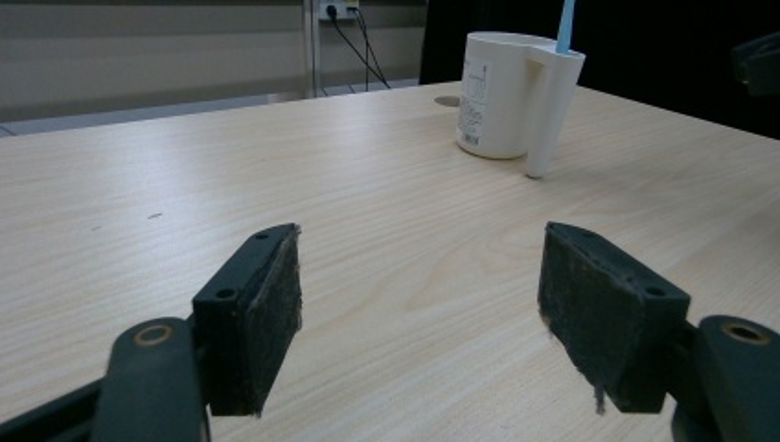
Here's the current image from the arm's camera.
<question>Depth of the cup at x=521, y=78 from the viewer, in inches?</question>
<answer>Roughly 12.4 inches.</answer>
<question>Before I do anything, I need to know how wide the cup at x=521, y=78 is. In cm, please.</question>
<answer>Roughly 9.0 centimetres.</answer>
